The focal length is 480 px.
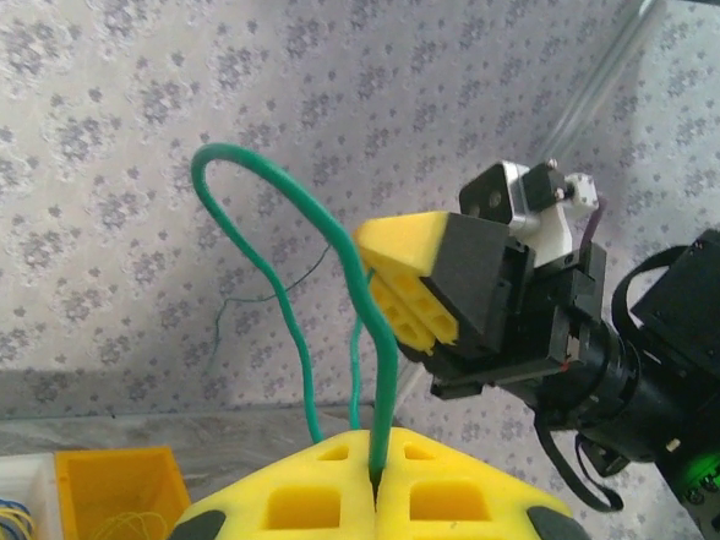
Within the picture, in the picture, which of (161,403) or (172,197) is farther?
(161,403)

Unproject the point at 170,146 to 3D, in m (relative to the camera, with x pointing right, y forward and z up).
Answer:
(-0.210, 0.533, 0.137)

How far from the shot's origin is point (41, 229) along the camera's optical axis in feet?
1.652

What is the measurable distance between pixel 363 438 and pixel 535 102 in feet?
2.868

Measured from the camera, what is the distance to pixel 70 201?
0.504m

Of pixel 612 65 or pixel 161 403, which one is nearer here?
pixel 161 403

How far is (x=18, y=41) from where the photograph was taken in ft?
1.360

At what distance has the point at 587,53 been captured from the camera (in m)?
0.845

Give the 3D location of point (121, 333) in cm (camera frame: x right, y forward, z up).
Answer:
(-31.1, 62.4, -8.3)

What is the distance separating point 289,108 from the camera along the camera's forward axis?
0.587m

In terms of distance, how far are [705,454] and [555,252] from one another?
12.3 cm

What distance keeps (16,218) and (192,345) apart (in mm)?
289

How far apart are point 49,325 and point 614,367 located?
593mm

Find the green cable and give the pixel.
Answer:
(383, 350)

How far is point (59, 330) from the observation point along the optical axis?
57.3 cm

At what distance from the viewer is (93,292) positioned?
57.2cm

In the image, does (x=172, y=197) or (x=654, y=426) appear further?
(x=172, y=197)

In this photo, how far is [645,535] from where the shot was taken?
0.710m
